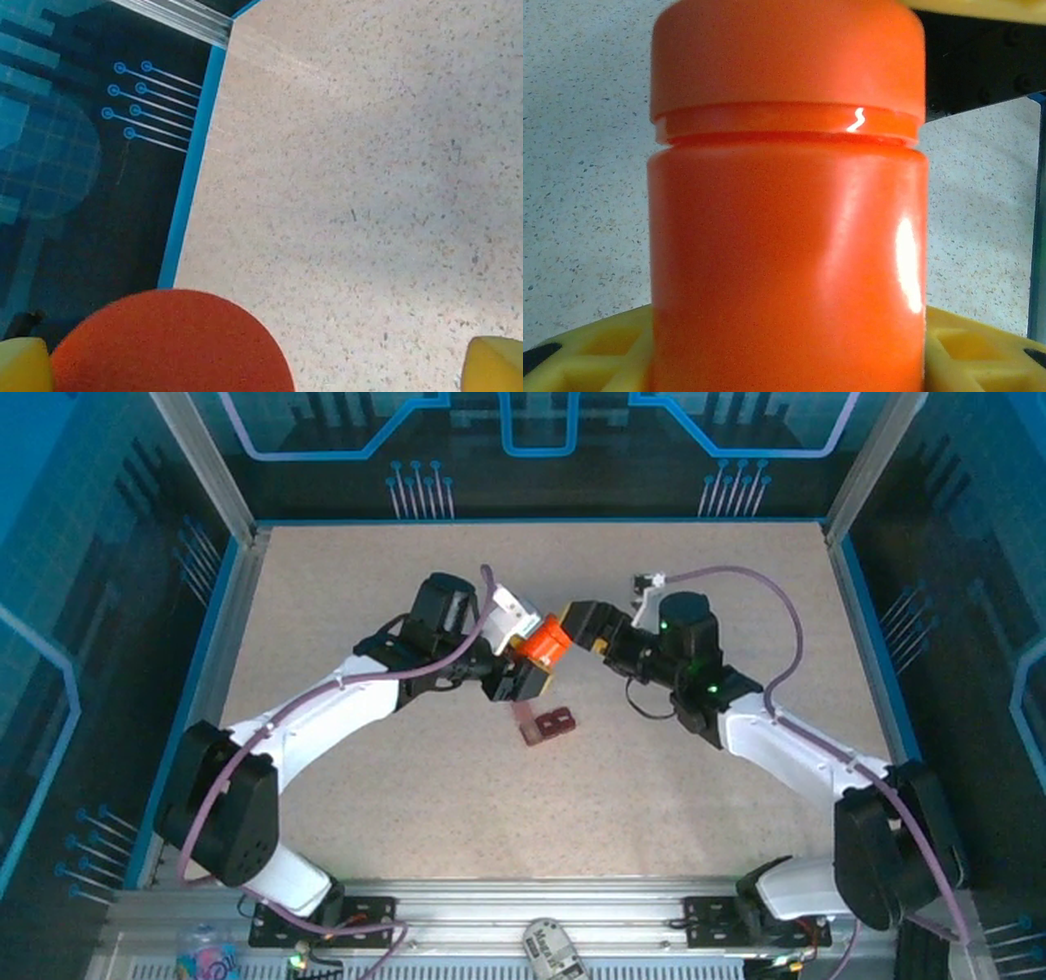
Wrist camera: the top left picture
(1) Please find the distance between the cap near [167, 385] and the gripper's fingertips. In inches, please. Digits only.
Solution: 0.7
